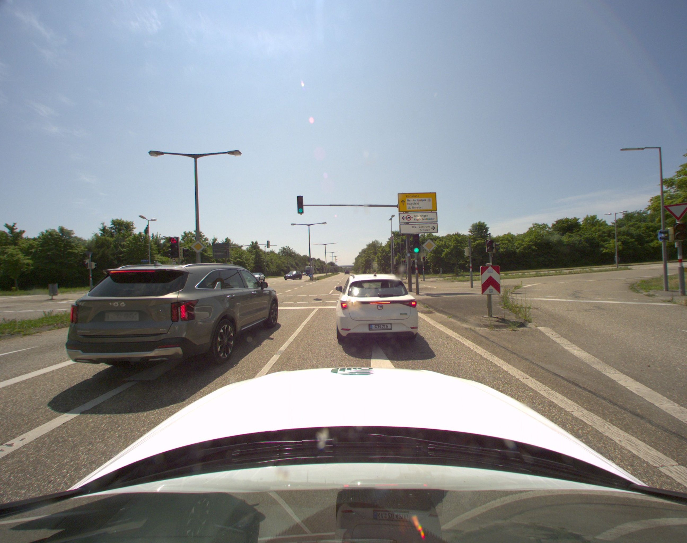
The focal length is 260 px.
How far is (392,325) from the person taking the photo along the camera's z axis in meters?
4.79

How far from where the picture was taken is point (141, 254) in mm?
47210

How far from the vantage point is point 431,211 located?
17104 mm

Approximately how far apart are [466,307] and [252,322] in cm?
679

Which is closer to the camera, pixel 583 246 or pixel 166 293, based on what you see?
pixel 166 293

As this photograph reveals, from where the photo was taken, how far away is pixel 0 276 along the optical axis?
40.8 metres

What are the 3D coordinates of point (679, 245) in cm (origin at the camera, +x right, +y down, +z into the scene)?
(7333, -529, 5692)

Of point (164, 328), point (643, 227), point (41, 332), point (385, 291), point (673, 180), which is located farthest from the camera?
point (643, 227)

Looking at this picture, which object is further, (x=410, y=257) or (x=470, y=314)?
(x=410, y=257)

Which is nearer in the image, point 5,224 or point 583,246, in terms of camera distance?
point 5,224

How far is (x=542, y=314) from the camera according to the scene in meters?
7.80

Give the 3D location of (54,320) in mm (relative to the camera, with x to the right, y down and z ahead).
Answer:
(-8995, 1529, 7863)

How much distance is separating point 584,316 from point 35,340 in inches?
565

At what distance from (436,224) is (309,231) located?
2669 centimetres

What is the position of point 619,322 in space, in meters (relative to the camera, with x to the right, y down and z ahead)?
(6.81, 1.31, 6.47)

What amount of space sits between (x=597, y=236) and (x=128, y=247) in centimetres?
9430

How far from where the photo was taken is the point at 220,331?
420 centimetres

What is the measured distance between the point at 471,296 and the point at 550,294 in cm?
461

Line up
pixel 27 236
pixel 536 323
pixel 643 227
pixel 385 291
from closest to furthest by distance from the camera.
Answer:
1. pixel 385 291
2. pixel 536 323
3. pixel 27 236
4. pixel 643 227

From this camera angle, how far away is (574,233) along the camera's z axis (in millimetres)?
56713

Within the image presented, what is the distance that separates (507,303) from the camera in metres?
8.91

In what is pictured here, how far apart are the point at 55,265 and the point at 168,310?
189ft

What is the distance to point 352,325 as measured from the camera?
482cm
